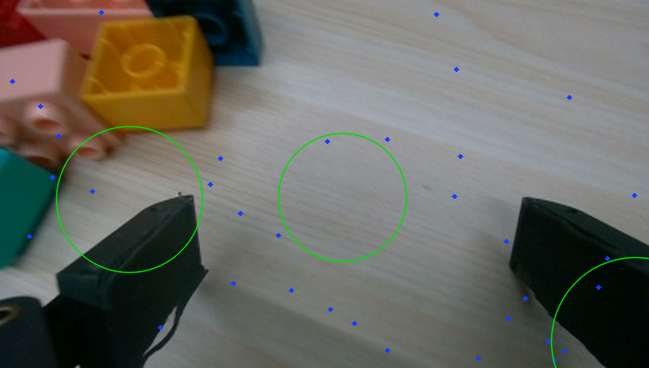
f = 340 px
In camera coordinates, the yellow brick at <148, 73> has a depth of 10.3 cm.
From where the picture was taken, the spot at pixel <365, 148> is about 11.5 cm away.
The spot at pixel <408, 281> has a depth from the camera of 9.7 cm.
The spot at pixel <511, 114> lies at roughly 11.7 cm from the camera.
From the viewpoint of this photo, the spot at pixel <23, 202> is 10.1 cm away.
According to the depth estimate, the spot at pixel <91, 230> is 10.8 cm from the camera.
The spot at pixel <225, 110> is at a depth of 12.4 cm.
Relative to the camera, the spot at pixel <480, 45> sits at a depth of 13.0 cm.
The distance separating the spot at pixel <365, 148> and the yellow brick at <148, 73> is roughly 7.3 cm.
